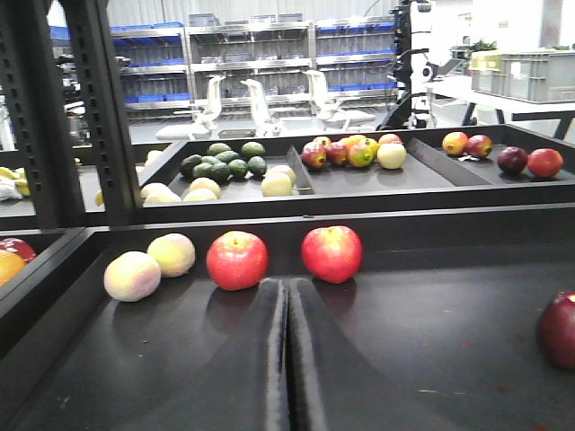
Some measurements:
required jaw opening for the dark red apple at 332,250 (cm): 9.5
the dark red apple at 332,250 or the red round fruit at 545,161 farther away: red round fruit
